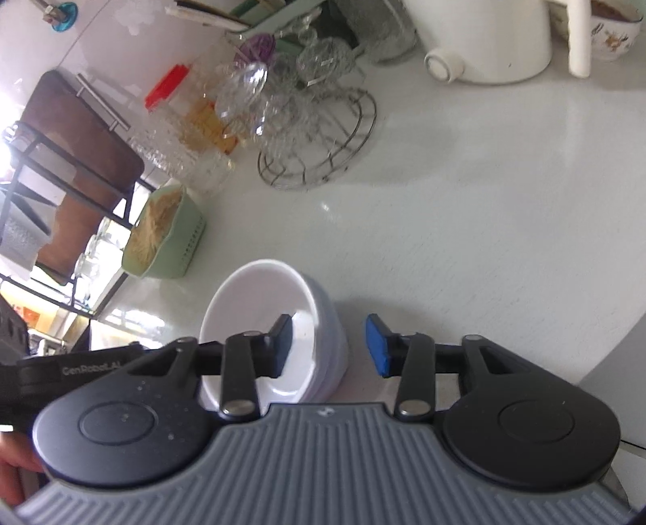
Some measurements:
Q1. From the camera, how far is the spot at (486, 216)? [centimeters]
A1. About 21.2 cm.

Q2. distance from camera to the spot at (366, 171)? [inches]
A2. About 11.6 in.

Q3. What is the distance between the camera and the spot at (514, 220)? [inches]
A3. About 7.8 in.

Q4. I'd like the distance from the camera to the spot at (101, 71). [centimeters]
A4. About 33.1 cm.

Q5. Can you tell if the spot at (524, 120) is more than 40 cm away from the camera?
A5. No.

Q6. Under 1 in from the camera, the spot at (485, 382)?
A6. No.

